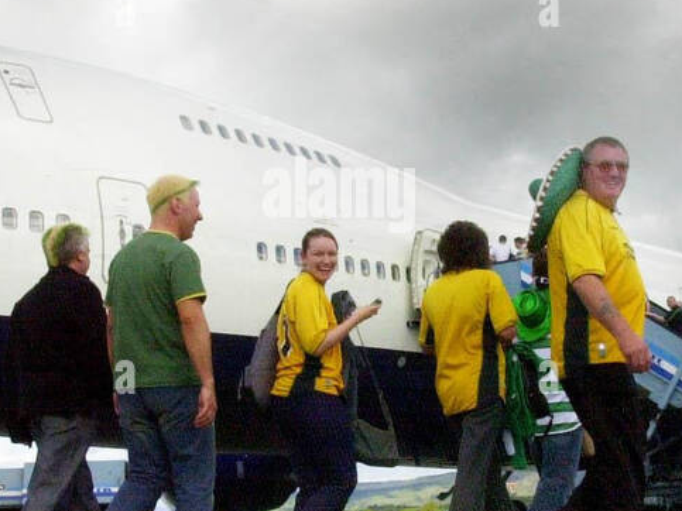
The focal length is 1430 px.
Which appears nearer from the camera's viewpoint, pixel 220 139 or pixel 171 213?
pixel 171 213

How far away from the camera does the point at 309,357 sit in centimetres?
644

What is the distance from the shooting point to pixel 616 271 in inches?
238

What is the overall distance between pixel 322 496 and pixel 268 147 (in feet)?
31.0

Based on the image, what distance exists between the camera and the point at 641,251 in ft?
76.5

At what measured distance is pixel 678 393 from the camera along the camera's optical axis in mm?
14461

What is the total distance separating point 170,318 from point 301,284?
788mm

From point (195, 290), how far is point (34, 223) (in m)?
6.74

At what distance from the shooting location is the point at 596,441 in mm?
5999

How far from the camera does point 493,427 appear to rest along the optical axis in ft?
21.3

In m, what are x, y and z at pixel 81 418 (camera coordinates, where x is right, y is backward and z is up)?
(-1.14, -6.23, -0.71)

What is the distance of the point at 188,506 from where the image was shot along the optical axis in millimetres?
5835

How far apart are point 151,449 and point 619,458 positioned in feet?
6.43

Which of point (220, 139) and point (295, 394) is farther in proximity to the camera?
point (220, 139)

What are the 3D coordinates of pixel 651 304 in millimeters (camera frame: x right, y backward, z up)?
(3524, -16175, -553)

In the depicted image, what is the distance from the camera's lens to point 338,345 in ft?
21.2

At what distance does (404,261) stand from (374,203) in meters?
0.86

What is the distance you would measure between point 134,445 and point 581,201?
85.0 inches

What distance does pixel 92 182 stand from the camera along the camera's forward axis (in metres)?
12.9

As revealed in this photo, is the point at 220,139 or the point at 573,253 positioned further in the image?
the point at 220,139

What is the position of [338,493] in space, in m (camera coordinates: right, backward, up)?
(-0.01, -6.32, -1.06)
